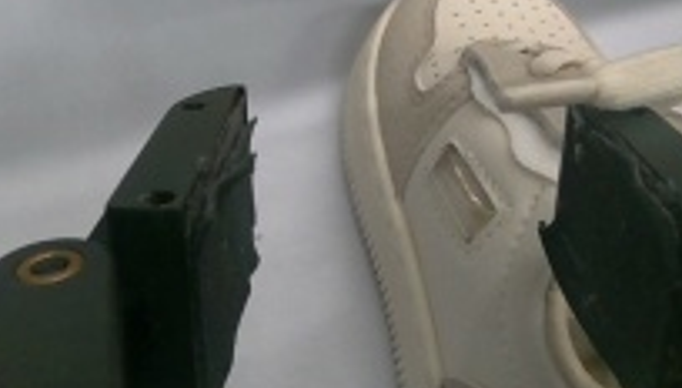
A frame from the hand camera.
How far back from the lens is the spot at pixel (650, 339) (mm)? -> About 80 millimetres.
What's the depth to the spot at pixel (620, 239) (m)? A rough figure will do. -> Looks like 0.09 metres.
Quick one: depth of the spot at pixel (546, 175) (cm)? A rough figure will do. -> 13 centimetres from the camera.
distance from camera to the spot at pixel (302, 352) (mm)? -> 158 millimetres from the camera.
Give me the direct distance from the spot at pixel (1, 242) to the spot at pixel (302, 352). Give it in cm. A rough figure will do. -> I get 7 centimetres.
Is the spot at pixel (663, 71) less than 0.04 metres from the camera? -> no
